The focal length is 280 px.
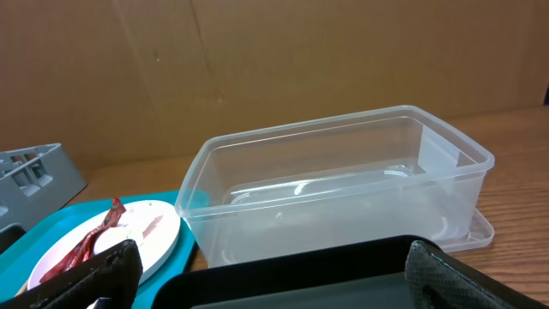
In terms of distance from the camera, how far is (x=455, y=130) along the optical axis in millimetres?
314

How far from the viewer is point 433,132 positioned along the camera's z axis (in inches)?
13.78

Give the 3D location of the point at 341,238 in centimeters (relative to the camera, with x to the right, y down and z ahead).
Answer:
(7.3, 8.8, 29.0)

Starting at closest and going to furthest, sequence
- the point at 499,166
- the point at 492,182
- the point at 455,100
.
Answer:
the point at 492,182 < the point at 499,166 < the point at 455,100

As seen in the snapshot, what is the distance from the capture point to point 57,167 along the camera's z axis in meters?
0.543

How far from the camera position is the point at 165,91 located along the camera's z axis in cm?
59.6

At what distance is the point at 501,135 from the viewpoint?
0.488m

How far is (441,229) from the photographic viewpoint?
0.289 meters

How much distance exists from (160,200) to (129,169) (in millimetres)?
220

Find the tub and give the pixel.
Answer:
(334, 189)

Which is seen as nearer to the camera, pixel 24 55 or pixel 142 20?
pixel 142 20

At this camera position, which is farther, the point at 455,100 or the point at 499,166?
the point at 455,100

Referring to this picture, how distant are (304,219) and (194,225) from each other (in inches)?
4.26

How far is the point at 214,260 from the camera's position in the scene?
305mm

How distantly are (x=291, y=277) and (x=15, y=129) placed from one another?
0.761 m

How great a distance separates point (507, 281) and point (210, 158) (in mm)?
359

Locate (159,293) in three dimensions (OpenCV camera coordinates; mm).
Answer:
(-107, 133, 263)

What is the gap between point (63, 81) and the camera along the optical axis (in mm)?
596
